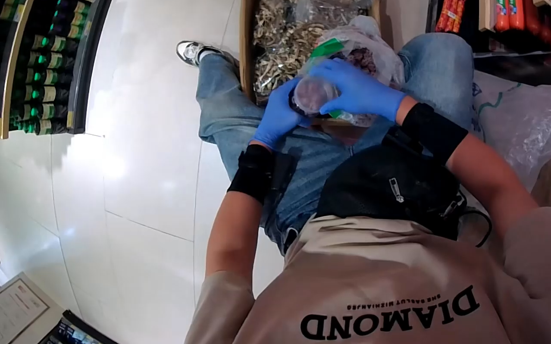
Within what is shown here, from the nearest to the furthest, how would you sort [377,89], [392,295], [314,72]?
[392,295] < [377,89] < [314,72]

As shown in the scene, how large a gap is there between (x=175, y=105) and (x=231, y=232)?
84.0cm

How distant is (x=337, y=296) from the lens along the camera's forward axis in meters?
0.274

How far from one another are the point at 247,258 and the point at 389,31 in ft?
3.189

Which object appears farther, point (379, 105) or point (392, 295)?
point (379, 105)

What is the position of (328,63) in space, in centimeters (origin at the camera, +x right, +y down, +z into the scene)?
(9.4, -20.3, 46.1)

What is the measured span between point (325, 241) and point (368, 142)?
21.9 centimetres

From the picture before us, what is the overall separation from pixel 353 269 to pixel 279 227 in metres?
0.206

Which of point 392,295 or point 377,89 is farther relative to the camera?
point 377,89

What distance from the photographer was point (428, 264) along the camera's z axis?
0.261 m

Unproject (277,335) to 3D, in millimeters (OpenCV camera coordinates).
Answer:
(-3, 168, 237)

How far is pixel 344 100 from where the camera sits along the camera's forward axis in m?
0.455

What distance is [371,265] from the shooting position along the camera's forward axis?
31.8 cm

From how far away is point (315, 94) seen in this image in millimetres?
526

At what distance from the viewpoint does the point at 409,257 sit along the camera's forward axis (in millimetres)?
291

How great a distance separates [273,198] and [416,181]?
10.25 inches

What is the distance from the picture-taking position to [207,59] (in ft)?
2.807

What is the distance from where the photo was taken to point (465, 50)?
16.32 inches

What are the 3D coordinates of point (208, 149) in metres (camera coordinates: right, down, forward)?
(-0.290, -0.097, 1.119)

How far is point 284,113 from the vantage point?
1.738ft

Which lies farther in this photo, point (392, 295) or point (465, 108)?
point (465, 108)

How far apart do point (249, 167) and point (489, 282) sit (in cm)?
42.4

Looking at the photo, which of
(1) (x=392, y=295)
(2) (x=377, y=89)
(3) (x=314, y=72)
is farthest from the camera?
(3) (x=314, y=72)
